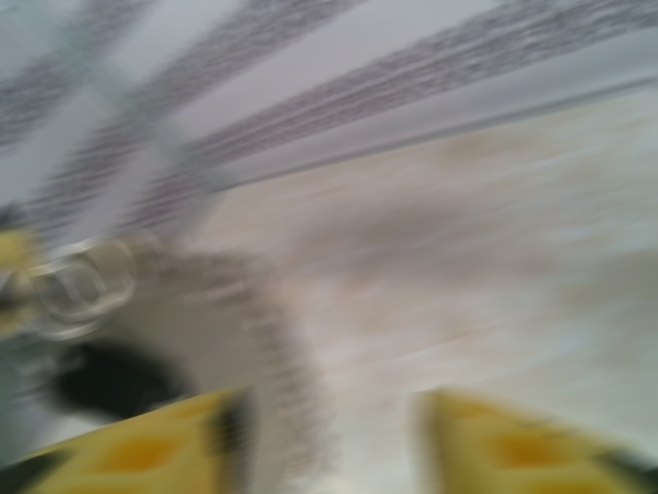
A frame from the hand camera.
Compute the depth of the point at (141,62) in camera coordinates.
27.3 inches
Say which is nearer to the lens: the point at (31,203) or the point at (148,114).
The point at (31,203)
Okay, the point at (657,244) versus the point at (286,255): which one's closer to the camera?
The point at (657,244)
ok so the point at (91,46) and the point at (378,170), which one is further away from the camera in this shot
The point at (91,46)
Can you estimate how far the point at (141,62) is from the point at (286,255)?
17.2 inches
